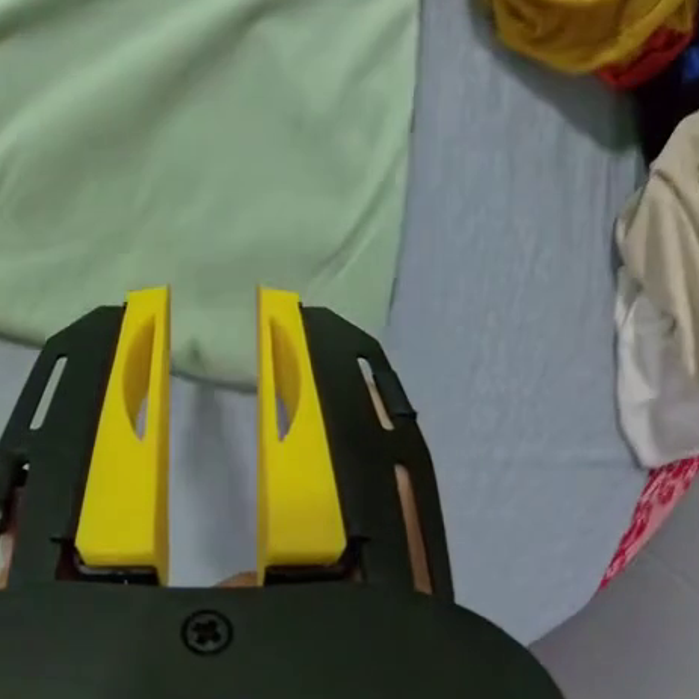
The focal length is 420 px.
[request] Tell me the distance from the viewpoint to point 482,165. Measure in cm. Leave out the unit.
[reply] 31.6
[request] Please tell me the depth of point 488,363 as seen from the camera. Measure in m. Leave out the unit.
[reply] 0.350
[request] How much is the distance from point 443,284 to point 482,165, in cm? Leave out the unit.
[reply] 10.1
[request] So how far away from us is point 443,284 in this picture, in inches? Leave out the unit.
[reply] 12.7
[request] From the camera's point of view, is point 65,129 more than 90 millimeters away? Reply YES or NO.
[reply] YES
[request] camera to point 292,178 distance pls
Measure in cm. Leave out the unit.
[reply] 27.0
